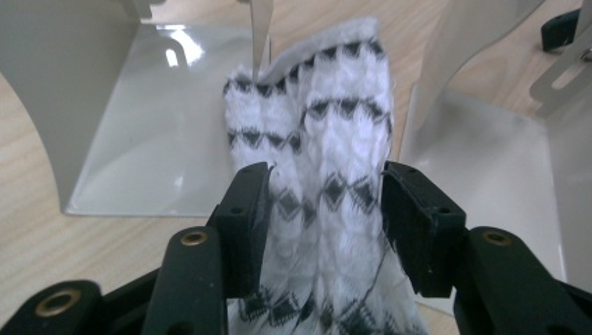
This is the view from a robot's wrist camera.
Depth of the spot at (485, 211) from the viewer?
[A] 7.4 cm [B] 15.2 cm
B
distance camera the spot at (469, 35)
[A] 7.2 cm [B] 3.1 cm [C] 4.8 cm [D] 11.0 cm
D
What's the range from the camera to the spot at (43, 74)?
[A] 16.2 cm [B] 22.8 cm [C] 11.5 cm
C
